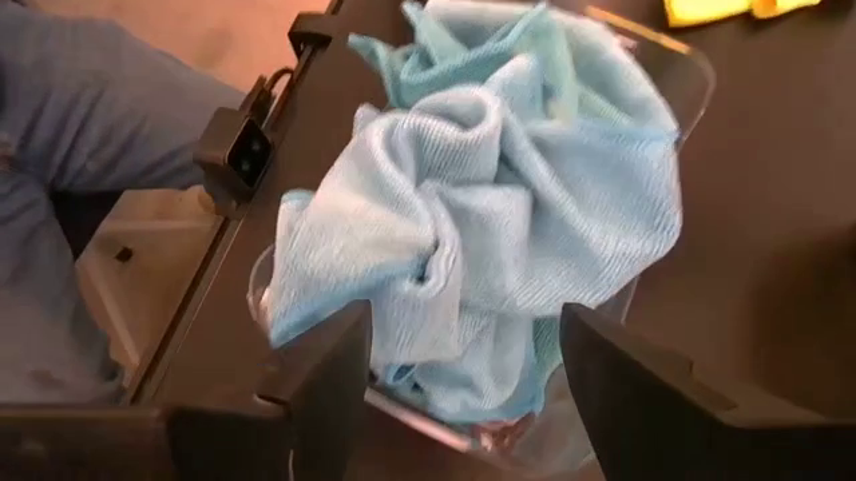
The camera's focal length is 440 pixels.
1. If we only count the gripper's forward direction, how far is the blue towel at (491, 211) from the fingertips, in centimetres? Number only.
7.0
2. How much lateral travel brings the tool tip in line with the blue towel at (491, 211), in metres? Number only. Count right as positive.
+0.013
